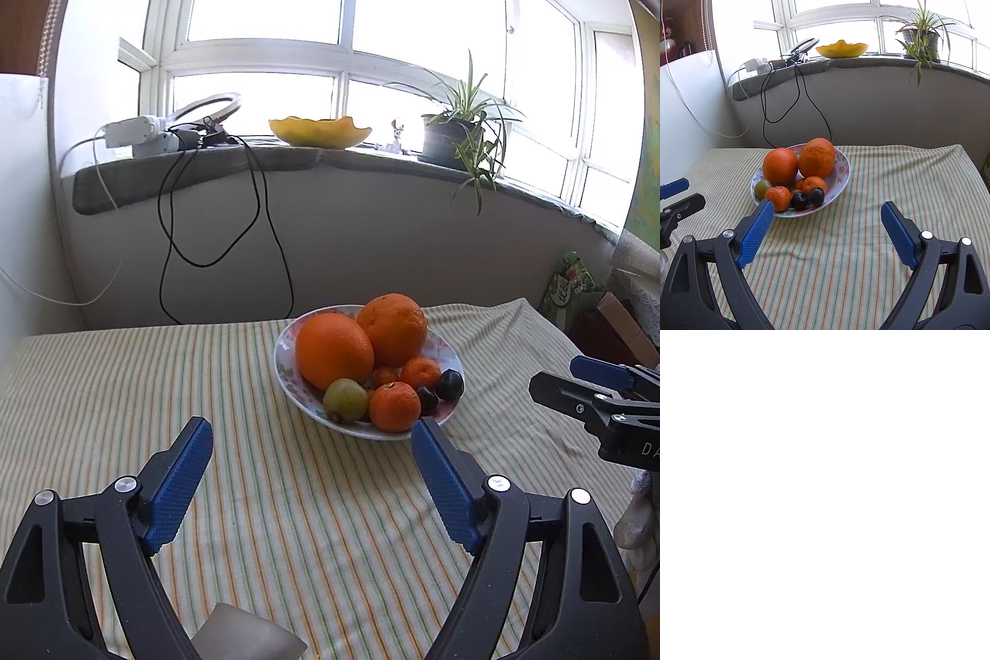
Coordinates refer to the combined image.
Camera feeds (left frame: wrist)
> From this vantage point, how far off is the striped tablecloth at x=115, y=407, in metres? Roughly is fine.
Roughly 0.23 m.
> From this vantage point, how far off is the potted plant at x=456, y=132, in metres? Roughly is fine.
Roughly 0.46 m.
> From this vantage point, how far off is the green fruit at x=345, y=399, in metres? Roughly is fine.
Roughly 0.22 m.
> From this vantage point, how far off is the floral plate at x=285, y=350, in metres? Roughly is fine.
Roughly 0.29 m.
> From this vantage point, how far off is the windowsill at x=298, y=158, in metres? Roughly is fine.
Roughly 0.44 m.
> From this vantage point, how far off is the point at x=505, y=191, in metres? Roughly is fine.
Roughly 0.56 m.
